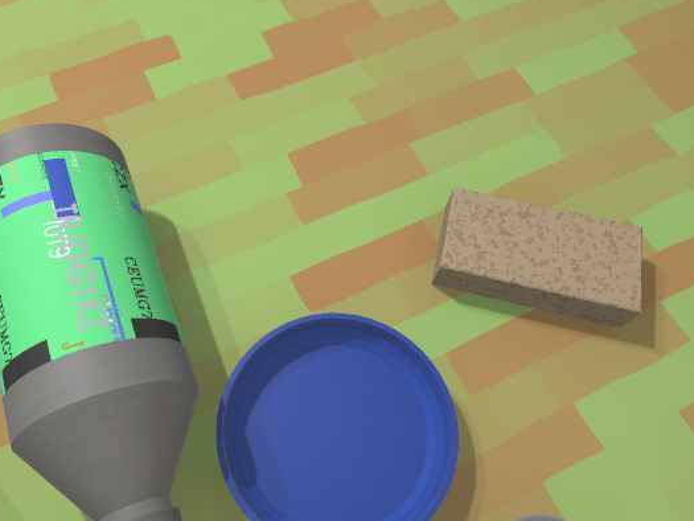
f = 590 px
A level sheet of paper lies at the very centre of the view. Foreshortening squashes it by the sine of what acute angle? 64 degrees.
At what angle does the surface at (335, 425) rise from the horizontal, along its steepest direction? 0 degrees.
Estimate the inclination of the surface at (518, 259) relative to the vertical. 90 degrees.
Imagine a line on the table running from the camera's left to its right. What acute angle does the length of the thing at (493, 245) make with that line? 12 degrees.
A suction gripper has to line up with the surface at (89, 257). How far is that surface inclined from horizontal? 23 degrees.
